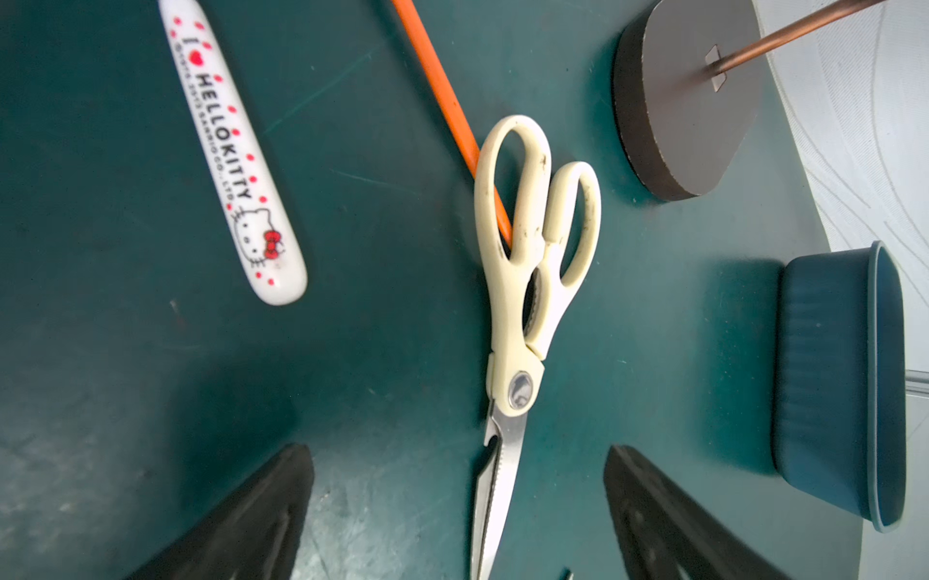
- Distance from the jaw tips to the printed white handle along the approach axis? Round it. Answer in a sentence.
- That'd be 3 centimetres.
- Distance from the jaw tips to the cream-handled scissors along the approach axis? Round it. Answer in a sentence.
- That'd be 6 centimetres.
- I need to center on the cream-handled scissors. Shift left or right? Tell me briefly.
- From what I can see, right.
